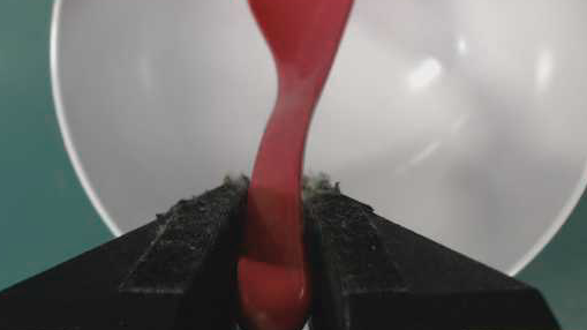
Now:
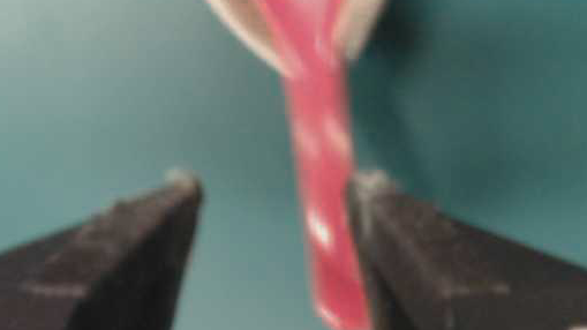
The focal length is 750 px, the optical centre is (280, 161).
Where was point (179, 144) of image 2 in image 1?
out of view
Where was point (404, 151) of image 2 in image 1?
out of view
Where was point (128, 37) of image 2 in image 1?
out of view
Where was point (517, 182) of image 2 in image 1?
out of view
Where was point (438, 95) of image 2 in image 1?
out of view
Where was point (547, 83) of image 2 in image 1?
out of view
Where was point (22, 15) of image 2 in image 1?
out of view
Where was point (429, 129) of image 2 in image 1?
out of view
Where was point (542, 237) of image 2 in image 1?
out of view
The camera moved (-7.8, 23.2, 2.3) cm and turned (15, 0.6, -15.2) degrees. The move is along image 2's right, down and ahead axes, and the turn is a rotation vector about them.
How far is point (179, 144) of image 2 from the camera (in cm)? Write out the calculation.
Match in image 1: out of view, so can't triangulate
Estimated depth ≈ 24.9 cm
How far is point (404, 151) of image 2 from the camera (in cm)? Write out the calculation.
Match in image 1: out of view, so can't triangulate
Estimated depth ≈ 23.4 cm
